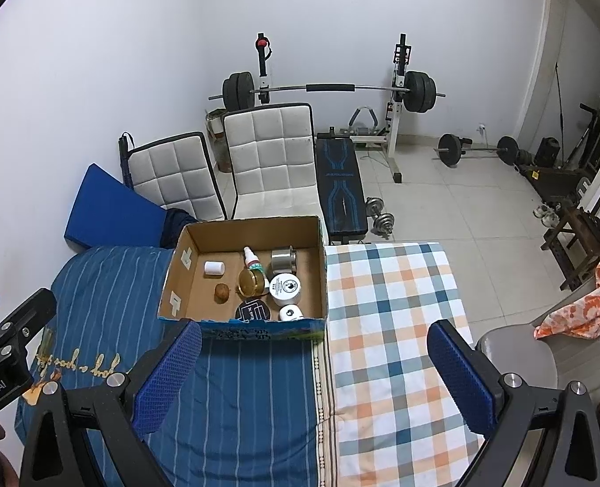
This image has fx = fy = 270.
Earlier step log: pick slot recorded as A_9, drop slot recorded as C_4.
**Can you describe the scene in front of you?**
I'm looking down at a surface covered by a dark blue striped cloth and a checked cloth, with an open cardboard box of small items on it. Behind it are white padded chairs, a bench and a barbell on a rack against a pale wall. More weights lie on the tiled floor, and my gripper's jaws show at the bottom of the view.

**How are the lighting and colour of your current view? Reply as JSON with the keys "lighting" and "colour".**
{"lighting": "bright enough to see the room clearly", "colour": "full colour"}

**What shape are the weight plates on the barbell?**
Round, like discs

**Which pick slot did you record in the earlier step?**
The pick slot I recorded was A_9.

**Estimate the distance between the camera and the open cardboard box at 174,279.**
54.8 centimetres.

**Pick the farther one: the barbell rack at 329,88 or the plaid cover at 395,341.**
The barbell rack.

